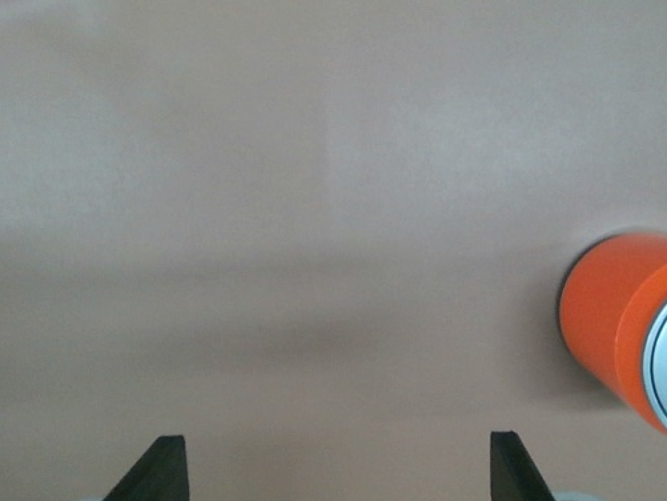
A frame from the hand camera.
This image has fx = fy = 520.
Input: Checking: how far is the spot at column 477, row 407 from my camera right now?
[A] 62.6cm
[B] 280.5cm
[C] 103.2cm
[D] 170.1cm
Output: [A]
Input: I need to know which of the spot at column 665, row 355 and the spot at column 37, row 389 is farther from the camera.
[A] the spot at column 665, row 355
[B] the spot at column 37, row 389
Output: [B]
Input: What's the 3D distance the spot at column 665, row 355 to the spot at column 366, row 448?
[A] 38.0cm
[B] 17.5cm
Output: [A]
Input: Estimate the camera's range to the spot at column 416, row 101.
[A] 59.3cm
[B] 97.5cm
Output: [A]
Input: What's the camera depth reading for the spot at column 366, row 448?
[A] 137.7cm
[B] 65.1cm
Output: [B]
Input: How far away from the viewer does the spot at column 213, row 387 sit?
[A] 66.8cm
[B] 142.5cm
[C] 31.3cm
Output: [A]
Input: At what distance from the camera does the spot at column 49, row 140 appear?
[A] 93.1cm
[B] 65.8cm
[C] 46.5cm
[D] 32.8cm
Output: [B]
